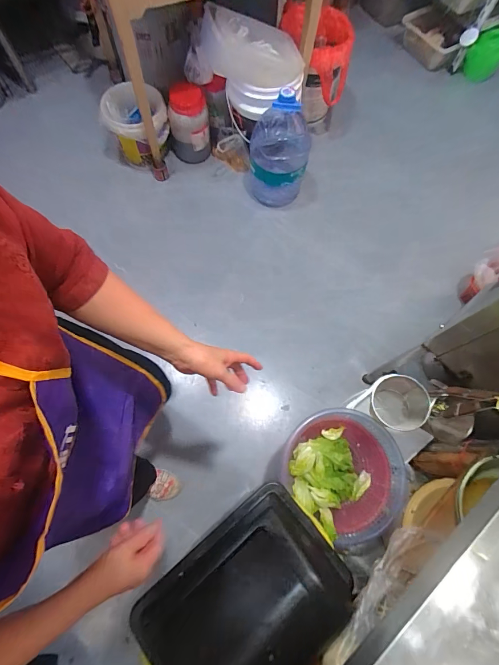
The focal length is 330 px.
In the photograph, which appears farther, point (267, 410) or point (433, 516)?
point (267, 410)

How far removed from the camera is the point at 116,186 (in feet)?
5.904

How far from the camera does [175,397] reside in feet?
4.094

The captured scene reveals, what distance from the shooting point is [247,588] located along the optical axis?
1.920 ft

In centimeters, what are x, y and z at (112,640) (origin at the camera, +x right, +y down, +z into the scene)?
(-40.1, 90.4, 98.3)

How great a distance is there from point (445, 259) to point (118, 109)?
5.506 feet

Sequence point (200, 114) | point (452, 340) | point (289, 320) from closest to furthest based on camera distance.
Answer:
point (452, 340) → point (289, 320) → point (200, 114)

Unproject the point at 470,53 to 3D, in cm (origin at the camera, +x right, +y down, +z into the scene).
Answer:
(124.8, -156.9, 188.1)

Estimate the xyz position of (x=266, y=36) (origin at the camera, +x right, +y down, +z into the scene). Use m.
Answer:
(0.069, -1.169, 1.321)

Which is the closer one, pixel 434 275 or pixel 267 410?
pixel 267 410

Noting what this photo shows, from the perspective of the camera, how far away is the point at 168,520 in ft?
3.612

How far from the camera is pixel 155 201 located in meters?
1.674

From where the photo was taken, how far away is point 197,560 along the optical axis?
2.185 feet

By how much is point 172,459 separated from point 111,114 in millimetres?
1535

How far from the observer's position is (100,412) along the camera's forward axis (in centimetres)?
60.0

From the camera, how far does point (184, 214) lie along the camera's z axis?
64.14 inches

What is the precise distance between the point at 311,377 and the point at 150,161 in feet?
4.143

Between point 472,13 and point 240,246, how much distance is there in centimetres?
180.9

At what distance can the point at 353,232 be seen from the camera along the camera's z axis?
155.7cm

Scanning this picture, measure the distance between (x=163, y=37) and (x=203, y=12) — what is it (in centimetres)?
25.8

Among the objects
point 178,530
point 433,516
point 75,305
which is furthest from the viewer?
point 178,530

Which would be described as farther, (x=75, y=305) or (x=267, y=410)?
(x=267, y=410)

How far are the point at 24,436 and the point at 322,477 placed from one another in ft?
2.634
